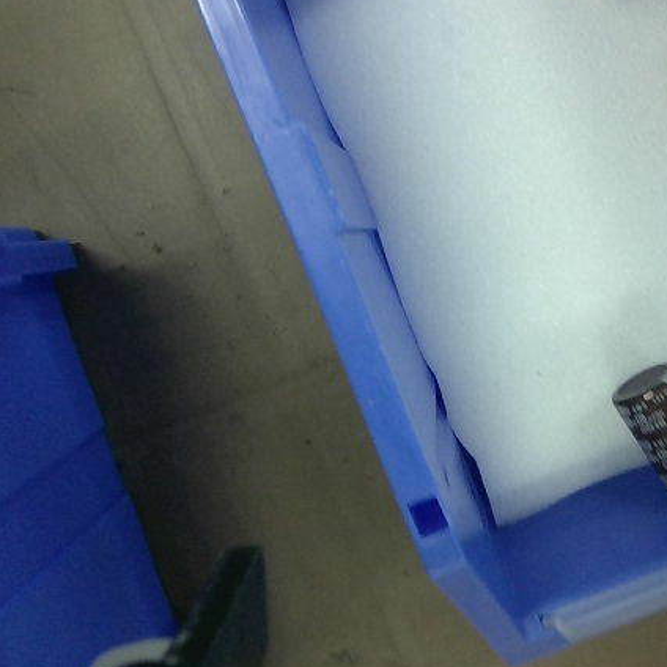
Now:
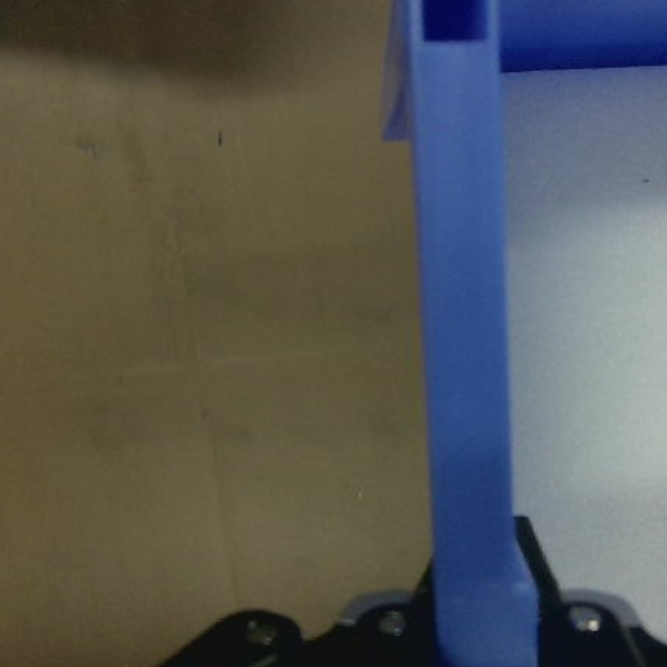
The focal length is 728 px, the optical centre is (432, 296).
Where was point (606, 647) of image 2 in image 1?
on the gripper
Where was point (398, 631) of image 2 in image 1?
on the gripper
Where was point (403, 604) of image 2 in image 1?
on the gripper
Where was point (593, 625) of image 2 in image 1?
on the gripper
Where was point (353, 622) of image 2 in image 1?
on the gripper
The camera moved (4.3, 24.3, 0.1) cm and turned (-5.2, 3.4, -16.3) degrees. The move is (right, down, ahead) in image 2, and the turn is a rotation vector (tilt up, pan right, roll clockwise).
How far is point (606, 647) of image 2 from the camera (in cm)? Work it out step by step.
Match in image 1: it moves with the camera, so can't triangulate
Depth by eye ≈ 10.8 cm
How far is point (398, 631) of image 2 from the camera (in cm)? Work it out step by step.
Match in image 1: it moves with the camera, so can't triangulate
Depth by eye ≈ 11.2 cm
